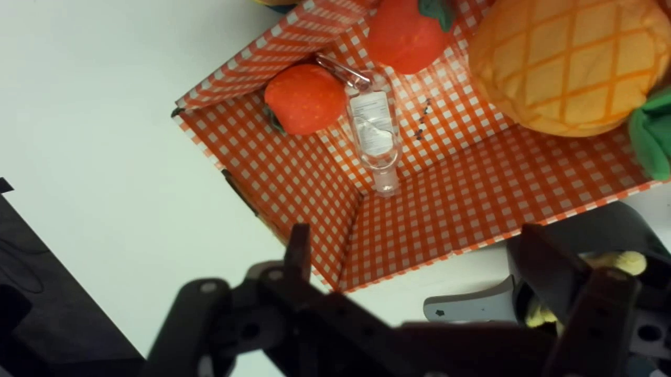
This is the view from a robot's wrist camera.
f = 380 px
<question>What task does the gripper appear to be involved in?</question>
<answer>The gripper appears to be picking items from, or placing items into, a checked container.</answer>
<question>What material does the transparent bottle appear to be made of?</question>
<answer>The bottle appears to be made of clear plastic.</answer>
<question>Not the pixel distance, the real one: how far is the red-and-white checked basket at pixel column 398, row 235 from the pineapple plush toy at pixel column 569, row 65? Measure in centimeters. Roughly is fine. Return JSON.</question>
<answer>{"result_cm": 16}</answer>
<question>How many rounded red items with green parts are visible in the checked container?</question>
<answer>Two red items.</answer>
